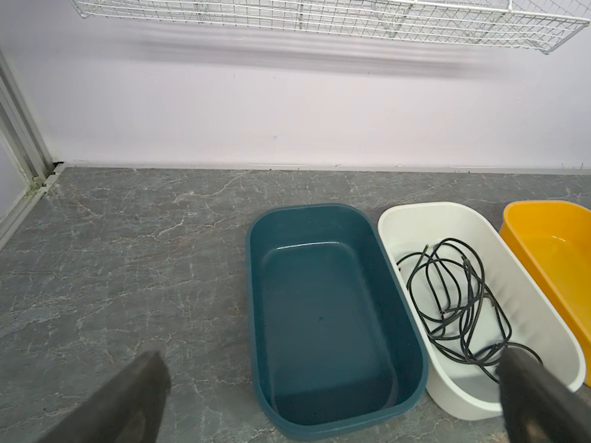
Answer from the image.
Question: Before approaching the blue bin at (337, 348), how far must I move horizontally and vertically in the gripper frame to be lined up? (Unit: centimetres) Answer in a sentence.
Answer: It's 1.7 centimeters to the right and 23.7 centimeters down in the gripper's frame.

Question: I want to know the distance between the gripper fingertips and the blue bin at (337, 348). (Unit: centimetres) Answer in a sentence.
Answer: The blue bin at (337, 348) lies roughly 30.8 centimeters from the fingertips.

